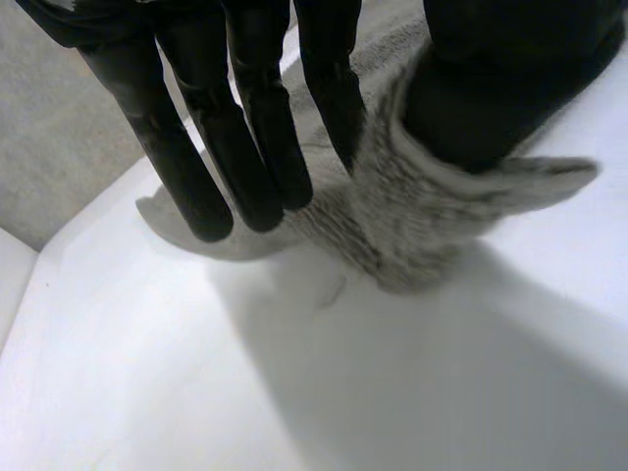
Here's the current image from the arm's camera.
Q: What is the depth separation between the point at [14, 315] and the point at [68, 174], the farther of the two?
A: Measured from the camera, the point at [68, 174] sits behind the point at [14, 315] by 15.9cm.
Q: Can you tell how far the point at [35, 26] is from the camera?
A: Looking through the camera, the point at [35, 26] is about 52.2cm away.
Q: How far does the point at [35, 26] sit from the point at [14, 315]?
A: A straight line from the point at [14, 315] to the point at [35, 26] would be 38.9cm long.
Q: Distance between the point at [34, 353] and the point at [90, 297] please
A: Measured in 3D, the distance from the point at [34, 353] to the point at [90, 297] is 6.4cm.
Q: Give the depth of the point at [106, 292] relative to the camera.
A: Along the camera's viewing axis, the point at [106, 292] is 33.7cm out.
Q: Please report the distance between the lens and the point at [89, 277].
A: The camera depth at the point at [89, 277] is 38.5cm.
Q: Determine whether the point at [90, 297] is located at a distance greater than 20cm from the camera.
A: Yes.
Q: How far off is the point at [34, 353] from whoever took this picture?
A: Looking through the camera, the point at [34, 353] is about 33.5cm away.
